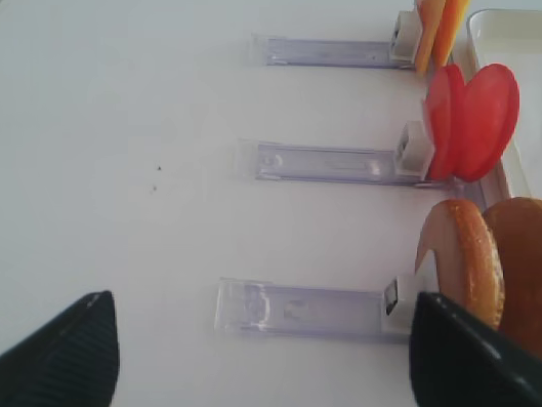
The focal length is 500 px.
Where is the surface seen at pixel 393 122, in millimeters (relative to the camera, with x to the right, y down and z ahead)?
(105, -69, 431)

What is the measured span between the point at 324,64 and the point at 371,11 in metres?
0.095

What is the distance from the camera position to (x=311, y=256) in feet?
1.171

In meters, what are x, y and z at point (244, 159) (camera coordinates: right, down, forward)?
(-0.022, -0.036, 0.408)

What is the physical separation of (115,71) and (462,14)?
0.306m

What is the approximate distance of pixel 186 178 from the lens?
39.6 cm

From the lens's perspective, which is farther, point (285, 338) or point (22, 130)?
point (22, 130)

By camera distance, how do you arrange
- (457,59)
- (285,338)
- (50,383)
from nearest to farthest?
(50,383) < (285,338) < (457,59)

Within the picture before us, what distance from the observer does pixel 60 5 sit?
52.6 centimetres

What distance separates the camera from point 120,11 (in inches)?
20.45

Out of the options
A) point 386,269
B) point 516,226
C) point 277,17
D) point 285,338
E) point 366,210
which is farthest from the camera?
point 277,17

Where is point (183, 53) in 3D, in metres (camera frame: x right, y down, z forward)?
(-0.084, -0.144, 0.481)

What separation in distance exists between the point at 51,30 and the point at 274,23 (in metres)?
0.224

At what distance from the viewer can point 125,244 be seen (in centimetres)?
36.2

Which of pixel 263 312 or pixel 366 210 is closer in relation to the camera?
pixel 263 312

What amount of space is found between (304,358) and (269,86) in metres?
0.247

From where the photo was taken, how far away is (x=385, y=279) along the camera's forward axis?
0.347m

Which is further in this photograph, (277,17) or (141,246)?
(277,17)

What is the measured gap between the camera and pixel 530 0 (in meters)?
0.524

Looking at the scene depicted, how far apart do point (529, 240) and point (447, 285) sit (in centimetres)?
5.2

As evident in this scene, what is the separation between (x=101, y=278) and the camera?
347 mm

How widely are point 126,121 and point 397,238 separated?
0.245 metres

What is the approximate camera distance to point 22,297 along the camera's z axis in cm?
34.0
